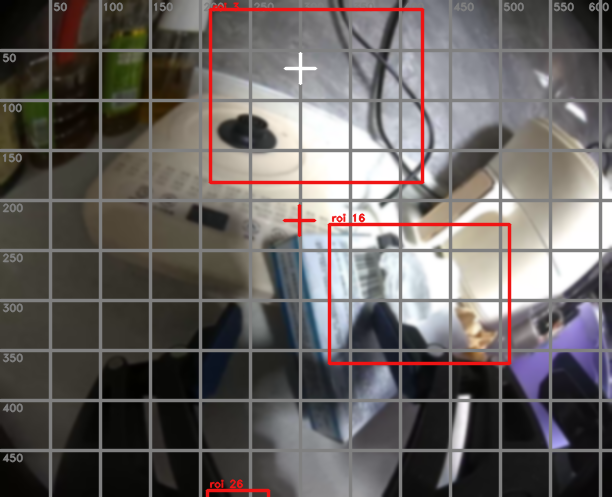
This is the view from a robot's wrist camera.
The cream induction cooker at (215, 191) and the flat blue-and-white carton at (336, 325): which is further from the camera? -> I think the cream induction cooker.
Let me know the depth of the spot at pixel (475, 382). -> Looks like 5.6 cm.
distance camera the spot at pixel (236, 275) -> Looks like 11.7 cm.
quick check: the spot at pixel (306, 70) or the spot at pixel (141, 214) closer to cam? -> The closer one is the spot at pixel (141, 214).
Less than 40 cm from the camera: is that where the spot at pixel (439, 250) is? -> Yes
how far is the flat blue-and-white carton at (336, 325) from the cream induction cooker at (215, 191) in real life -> ~10.9 cm
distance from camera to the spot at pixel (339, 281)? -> Around 10.8 cm.
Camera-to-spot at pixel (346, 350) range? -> The depth is 10.1 cm.
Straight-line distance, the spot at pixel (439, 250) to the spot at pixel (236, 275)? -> Around 28.4 cm, point to point.
